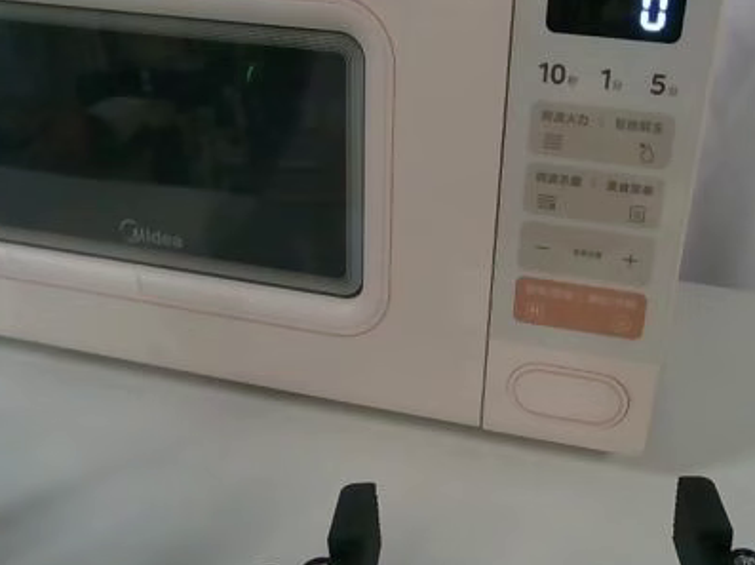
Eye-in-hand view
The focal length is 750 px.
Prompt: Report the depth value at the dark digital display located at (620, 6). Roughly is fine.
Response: The distance from the camera to the dark digital display located at (620, 6) is 0.29 m.

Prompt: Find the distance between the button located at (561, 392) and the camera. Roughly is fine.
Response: The depth of the button located at (561, 392) is 0.36 m.

